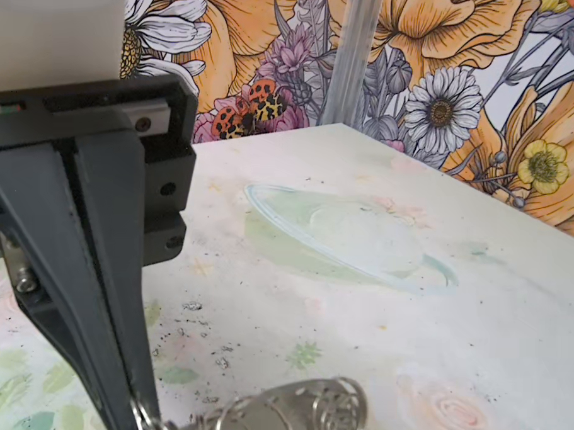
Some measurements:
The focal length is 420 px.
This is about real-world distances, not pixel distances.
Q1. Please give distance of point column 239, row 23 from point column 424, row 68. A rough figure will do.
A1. ~30 centimetres.

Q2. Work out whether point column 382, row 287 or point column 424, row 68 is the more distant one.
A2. Point column 424, row 68.

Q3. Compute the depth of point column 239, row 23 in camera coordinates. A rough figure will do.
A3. ~74 centimetres.

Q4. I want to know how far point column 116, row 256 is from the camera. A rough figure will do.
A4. ~11 centimetres.

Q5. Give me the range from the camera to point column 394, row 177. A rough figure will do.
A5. ~70 centimetres.

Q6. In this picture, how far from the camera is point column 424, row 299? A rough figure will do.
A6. ~46 centimetres.

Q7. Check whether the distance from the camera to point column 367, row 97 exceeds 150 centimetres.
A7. No.

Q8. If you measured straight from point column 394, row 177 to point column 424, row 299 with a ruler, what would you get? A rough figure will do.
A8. ~27 centimetres.

